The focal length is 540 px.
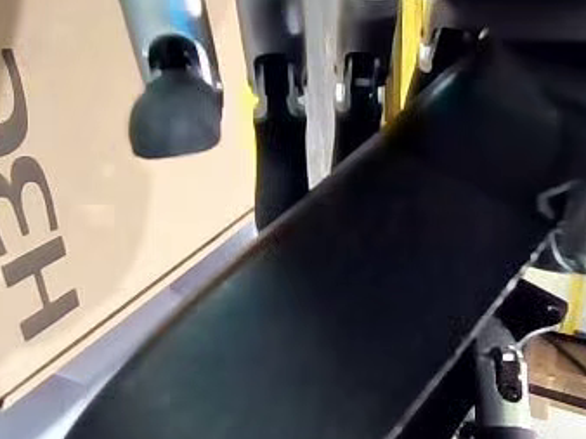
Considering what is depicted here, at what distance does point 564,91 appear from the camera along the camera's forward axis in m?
0.07

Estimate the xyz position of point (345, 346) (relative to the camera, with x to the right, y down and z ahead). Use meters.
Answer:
(0.008, 0.018, 0.079)

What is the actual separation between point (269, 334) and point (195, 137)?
5.7cm

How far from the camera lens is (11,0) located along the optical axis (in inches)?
11.69

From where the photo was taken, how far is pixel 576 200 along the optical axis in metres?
0.09

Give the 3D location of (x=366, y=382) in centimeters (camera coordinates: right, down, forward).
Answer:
(1.0, 2.3, 7.6)

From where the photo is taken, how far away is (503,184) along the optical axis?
0.09 metres

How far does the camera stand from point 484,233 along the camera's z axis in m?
0.09

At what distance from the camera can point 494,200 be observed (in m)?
0.09

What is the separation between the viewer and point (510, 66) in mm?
93

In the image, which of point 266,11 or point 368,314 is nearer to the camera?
point 368,314

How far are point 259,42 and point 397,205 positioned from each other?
0.06 m

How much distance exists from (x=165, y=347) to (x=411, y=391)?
1.44 inches

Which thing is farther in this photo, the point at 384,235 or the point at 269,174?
the point at 269,174

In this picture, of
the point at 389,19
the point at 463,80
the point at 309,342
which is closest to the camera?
the point at 309,342

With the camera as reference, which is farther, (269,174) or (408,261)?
(269,174)

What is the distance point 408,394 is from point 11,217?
0.31 m

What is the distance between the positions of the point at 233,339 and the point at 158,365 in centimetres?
1.1

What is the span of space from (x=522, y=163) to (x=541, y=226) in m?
0.01

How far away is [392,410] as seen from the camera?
7.8 centimetres

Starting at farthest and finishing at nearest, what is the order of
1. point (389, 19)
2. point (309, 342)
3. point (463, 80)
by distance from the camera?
1. point (389, 19)
2. point (463, 80)
3. point (309, 342)

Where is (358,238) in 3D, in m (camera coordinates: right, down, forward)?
(0.011, 0.003, 0.087)

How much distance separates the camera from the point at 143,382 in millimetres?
82
